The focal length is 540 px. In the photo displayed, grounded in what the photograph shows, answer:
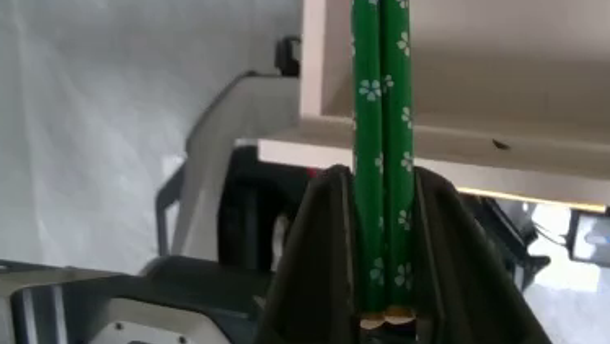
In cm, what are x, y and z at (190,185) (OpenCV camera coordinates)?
(-17.1, 2.0, 81.9)

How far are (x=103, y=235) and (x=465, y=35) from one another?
1.01 metres

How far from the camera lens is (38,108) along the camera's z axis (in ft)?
3.98

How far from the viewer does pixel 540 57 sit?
0.51m

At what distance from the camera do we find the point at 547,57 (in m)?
0.51

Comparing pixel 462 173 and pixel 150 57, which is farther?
pixel 150 57

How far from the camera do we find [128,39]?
1084 millimetres

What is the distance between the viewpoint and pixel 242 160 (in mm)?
732

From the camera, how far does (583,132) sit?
0.44m

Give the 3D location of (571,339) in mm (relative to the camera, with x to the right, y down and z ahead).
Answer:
(458, 288, 871)

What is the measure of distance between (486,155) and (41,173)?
45.31 inches

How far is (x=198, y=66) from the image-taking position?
1.04 meters

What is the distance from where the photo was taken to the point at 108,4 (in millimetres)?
1080

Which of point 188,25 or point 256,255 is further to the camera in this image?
point 188,25

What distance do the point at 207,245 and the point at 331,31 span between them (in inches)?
17.47

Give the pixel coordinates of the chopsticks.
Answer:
(375, 51)

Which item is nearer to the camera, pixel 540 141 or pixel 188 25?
pixel 540 141

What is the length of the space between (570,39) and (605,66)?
0.04 m
